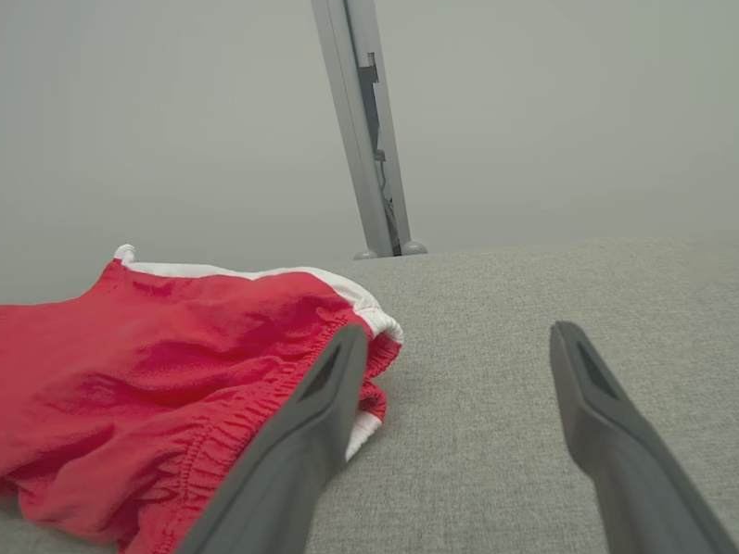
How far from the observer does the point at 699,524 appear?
52 millimetres

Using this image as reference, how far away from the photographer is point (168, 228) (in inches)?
28.89

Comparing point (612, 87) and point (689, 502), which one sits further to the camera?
point (612, 87)

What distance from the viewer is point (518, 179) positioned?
2.061 ft

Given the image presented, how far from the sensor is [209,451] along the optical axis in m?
0.154

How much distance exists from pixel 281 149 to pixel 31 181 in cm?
36.5

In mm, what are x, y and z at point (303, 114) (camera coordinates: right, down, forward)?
(-84, -212, 628)

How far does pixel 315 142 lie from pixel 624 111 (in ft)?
1.356

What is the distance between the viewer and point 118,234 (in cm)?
75.0

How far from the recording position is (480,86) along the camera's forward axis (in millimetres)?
582

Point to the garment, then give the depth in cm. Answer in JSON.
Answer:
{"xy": [118, 389], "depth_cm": 19.6}

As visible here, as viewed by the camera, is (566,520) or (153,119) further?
(153,119)

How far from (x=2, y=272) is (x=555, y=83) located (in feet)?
2.889

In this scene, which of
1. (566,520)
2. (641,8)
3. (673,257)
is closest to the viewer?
(566,520)

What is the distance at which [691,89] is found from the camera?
532 mm

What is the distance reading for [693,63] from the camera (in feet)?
1.702

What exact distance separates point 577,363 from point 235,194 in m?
0.664

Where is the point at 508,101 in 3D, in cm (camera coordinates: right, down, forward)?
(18.0, -23.0, 58.3)
